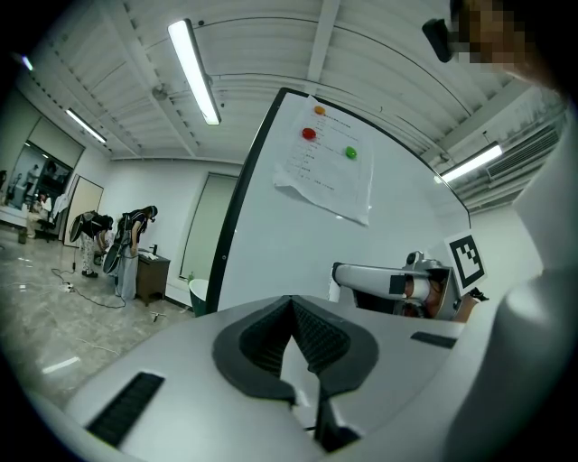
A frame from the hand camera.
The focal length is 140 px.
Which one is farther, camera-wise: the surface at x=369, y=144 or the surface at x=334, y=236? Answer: The surface at x=369, y=144 is deeper.
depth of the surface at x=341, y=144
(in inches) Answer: The surface at x=341, y=144 sits about 11.1in away.
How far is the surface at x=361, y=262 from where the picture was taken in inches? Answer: Looks like 9.4in.
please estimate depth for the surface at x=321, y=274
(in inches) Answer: Depth: 8.7in.
